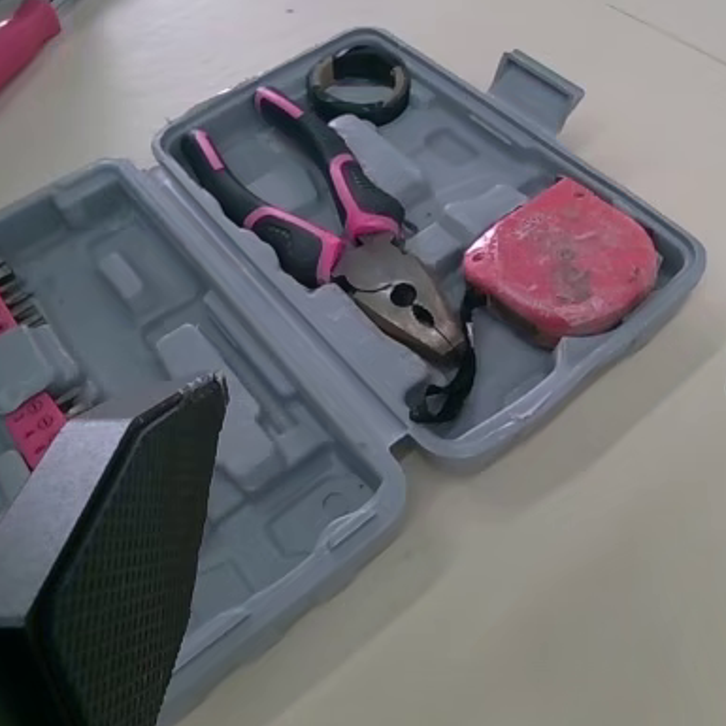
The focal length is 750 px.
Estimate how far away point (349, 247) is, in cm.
27.3
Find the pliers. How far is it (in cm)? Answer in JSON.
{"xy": [391, 283], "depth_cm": 25.6}
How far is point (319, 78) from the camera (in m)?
0.326
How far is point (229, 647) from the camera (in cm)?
18.7
